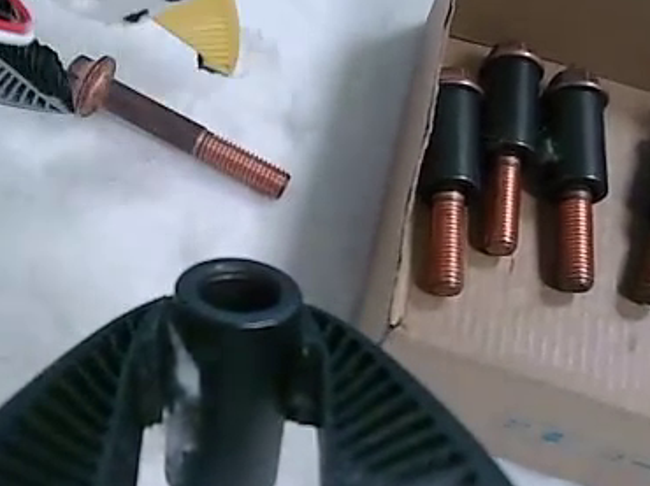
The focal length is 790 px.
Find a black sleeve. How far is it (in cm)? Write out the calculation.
Position in the image: (234, 383)
Edge pixels: (173, 373), (290, 398)
Apparent size = √((290 - 173)² + (398 - 373)²) = 120 px
Actual size ≈ 1.9 cm
Depth = focal length · actual size / apparent size = 790 · 1.9 / 120 = 12.5 cm
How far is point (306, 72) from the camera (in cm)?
26.8
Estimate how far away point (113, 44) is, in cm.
26.5
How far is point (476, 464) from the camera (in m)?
0.094
